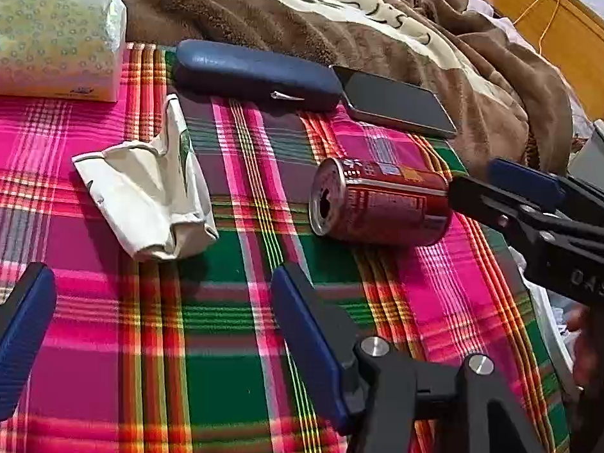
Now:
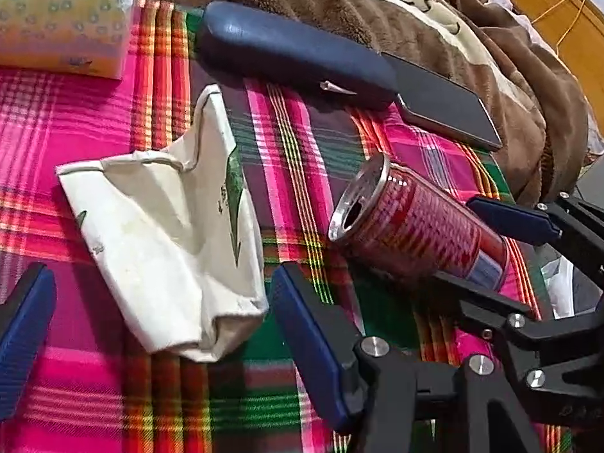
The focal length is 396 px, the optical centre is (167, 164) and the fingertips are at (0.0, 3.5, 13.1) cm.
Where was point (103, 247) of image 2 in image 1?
[104, 199]
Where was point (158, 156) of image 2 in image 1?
[140, 145]
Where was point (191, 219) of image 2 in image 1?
[164, 186]
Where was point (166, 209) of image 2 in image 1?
[146, 178]
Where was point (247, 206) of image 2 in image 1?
[191, 162]
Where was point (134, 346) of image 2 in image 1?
[126, 262]
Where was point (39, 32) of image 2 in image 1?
[55, 70]
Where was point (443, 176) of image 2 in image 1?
[389, 159]
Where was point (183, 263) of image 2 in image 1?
[157, 210]
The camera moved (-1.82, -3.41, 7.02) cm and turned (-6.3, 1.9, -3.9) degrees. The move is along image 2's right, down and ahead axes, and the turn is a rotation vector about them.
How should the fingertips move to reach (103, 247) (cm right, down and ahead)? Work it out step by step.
Same point in image 1: (104, 199)
Lens distortion: small
Without the rotation = (104, 199) rotated by (6.3, -1.9, 3.9) degrees = (90, 151)
Parallax in y = 151 - 247 = -96 px
Pixels from centre = 151 - 164 = -13 px
Depth = (focal length · move down - pixels from centre · move ahead) / parallax = (396 · (-3.41) - (-13) · 7.02) / (-96) = (-1350.36 - (-91.26)) / (-96) = -1259.1 / (-96) = 13.1 cm
Right of the camera = (x - centre x) · depth / focal length = (103 - 167) · 13.1 / 396 = -2.1 cm
Down from the camera = (y - centre y) · depth / focal length = (247 - 164) · 13.1 / 396 = 2.7 cm
From the fingertips = (right, down, depth) - fingertips = (-2.1, 2.7, 13.1) - (0.0, 3.5, 13.1) = (-2.1, -0.8, 0.0) cm
Would closing now pinch that exact spot? maybe
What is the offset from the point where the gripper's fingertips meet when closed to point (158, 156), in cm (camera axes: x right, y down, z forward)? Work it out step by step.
Same point in image 1: (140, 145)
Lens distortion: small
Without the rotation = (140, 145) rotated by (6.3, -1.9, 3.9) degrees = (129, 99)
Parallax in y = 99 - 156 = -57 px
Pixels from centre = 99 - 164 = -65 px
Depth = (focal length · move down - pixels from centre · move ahead) / parallax = (396 · (-3.41) - (-65) · 7.02) / (-57) = (-1350.36 - (-456.3)) / (-57) = -894.06 / (-57) = 15.7 cm
Right of the camera = (x - centre x) · depth / focal length = (158 - 167) · 15.7 / 396 = -0.4 cm
Down from the camera = (y - centre y) · depth / focal length = (156 - 164) · 15.7 / 396 = -0.3 cm
From the fingertips = (right, down, depth) - fingertips = (-0.4, -0.3, 15.7) - (0.0, 3.5, 13.1) = (-0.4, -3.8, 2.6) cm
Would closing now pinch that exact spot? no
